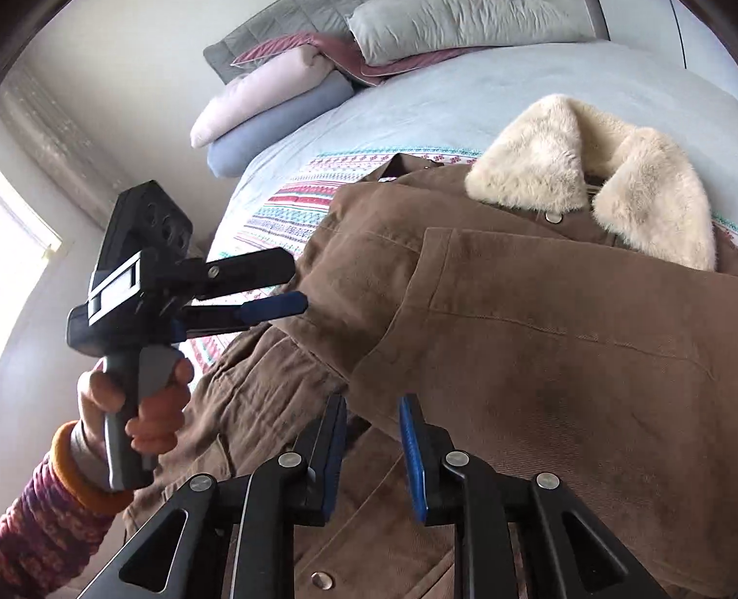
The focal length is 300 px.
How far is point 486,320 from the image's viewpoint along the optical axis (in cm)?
18.6

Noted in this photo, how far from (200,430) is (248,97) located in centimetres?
105.7

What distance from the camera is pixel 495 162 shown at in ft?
0.818

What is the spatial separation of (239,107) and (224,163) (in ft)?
0.849

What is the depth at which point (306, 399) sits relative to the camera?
0.223 m

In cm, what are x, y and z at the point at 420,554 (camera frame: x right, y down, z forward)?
(2.9, 14.2, 12.2)

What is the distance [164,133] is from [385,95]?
1.183 meters

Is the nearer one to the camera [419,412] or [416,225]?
[419,412]

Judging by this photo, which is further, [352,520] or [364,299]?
[364,299]

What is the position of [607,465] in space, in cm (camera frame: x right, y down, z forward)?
(12.6, 8.3, 10.1)

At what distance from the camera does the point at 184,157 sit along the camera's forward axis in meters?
1.273

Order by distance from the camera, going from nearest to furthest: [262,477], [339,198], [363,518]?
[262,477] < [363,518] < [339,198]

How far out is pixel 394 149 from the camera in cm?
47.2

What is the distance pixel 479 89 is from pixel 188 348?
0.774 metres

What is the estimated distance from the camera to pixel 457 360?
180mm

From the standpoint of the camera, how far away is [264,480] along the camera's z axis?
0.205ft

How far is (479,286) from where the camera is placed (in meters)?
0.203

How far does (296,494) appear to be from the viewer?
0.062 metres

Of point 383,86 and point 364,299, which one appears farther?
point 383,86

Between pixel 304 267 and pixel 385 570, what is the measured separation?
287mm

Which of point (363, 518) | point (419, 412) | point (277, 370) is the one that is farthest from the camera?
point (277, 370)

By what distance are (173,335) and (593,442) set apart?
0.273 m

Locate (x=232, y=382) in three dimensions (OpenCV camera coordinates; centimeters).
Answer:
(-13.7, 8.1, 27.0)
